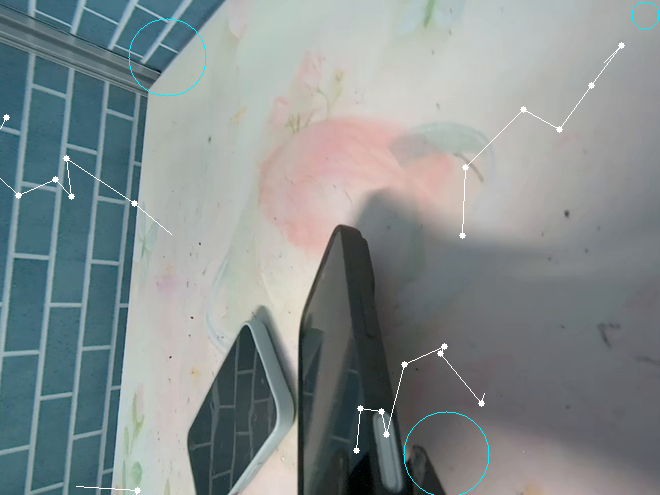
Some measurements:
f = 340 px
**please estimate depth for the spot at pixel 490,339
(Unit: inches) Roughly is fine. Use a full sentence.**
The spot at pixel 490,339 has a depth from the camera of 5 inches.

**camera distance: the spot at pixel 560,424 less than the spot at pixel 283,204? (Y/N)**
Y

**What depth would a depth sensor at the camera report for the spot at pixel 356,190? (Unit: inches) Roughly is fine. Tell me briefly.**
The spot at pixel 356,190 sits 7 inches from the camera.

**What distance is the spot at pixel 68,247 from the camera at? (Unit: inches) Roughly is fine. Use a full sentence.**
The range from the camera to the spot at pixel 68,247 is 22 inches.

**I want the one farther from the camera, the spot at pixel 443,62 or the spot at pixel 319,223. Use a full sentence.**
Of the pair the spot at pixel 443,62 and the spot at pixel 319,223, the one farther out is the spot at pixel 319,223.

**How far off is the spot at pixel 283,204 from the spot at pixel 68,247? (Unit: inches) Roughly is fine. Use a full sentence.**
The distance separating the spot at pixel 68,247 and the spot at pixel 283,204 is roughly 19 inches.

